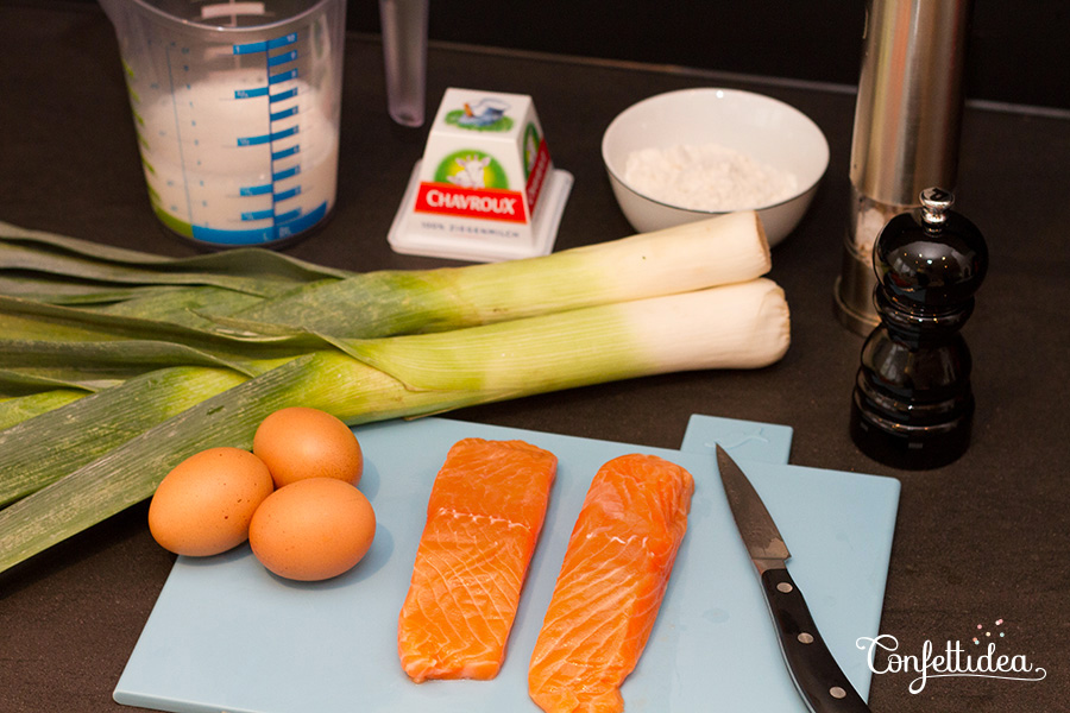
Question: Hey, which is nearer the camera, the white ceramic bowl near (728, 131) or the brown egg near (313, 529)?
Answer: I'd say the brown egg.

Question: Give the true size of the white ceramic bowl near (728, 131) along its longest axis.
Answer: It's about 0.127 m long.

Question: How far into the scene is the black pepper grinder near (919, 338), counting from the camera?
Answer: I'd say 0.801 m.

Question: Measure longest side of the black pepper grinder near (919, 338).
Answer: Around 0.129 m, longest side.

